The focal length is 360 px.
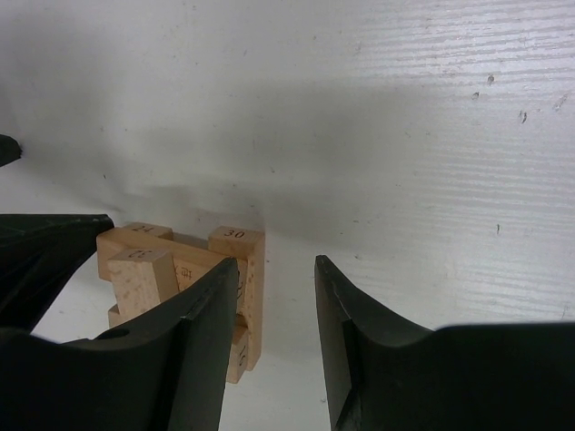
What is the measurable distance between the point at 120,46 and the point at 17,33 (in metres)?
0.062

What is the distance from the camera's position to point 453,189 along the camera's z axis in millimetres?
146

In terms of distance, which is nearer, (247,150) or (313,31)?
(313,31)

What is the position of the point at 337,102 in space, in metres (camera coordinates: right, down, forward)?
(0.021, -0.047, 0.150)

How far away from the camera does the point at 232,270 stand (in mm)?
130

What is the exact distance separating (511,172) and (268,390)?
169 mm

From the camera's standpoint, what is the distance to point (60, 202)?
0.210 m

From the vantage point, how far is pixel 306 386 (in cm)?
19.9

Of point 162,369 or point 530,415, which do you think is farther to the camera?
point 162,369

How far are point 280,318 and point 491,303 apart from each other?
0.331 feet

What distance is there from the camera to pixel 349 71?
145 mm

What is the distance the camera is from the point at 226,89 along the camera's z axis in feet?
0.530

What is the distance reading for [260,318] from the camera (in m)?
0.190

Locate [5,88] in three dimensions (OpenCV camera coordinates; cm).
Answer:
(-15.5, -7.0, 19.6)

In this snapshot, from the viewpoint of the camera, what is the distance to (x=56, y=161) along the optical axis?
0.202m

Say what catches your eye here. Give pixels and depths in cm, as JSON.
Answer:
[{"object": "tower", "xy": [255, 288], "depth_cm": 17.6}]

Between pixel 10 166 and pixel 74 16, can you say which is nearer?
pixel 74 16

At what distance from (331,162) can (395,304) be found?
0.073 metres
